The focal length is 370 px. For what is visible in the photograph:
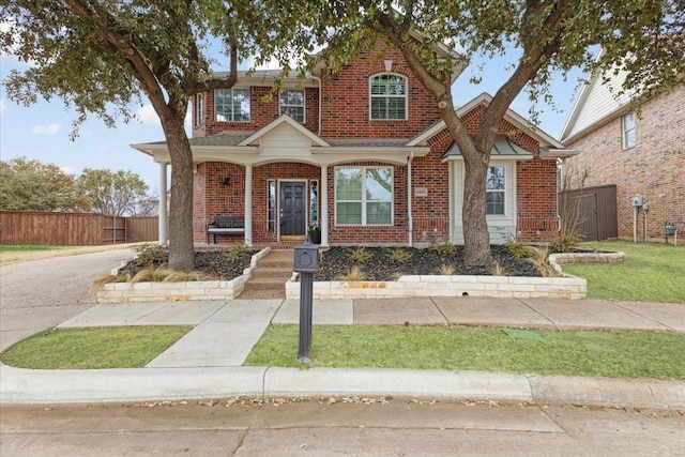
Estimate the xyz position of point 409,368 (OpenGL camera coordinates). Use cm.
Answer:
(68, -142, -372)

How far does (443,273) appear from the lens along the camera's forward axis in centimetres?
719

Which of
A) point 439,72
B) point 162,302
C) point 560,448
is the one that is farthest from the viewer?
point 439,72

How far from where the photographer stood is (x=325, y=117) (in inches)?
492

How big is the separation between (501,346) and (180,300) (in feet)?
18.3

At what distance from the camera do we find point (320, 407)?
328cm

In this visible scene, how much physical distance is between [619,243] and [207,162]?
16134mm

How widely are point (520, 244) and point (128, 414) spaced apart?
893 centimetres

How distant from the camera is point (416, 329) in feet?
16.5

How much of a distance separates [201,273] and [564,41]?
8.46 metres

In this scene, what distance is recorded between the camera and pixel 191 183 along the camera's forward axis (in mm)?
7918

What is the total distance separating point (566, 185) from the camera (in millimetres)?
11180

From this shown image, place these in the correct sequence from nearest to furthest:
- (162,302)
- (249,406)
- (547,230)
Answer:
(249,406) → (162,302) → (547,230)

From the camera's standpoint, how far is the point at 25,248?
1628cm

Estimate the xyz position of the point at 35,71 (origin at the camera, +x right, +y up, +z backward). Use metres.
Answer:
(-6.59, 3.38, -7.89)

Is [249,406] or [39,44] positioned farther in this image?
[39,44]

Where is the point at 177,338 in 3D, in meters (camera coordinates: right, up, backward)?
(-2.15, -1.43, -4.76)

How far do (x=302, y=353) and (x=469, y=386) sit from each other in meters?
1.71

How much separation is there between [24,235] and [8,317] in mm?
16345

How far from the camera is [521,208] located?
11.9 m

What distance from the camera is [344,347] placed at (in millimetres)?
4309

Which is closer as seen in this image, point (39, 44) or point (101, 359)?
point (101, 359)

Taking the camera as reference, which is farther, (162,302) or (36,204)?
(36,204)
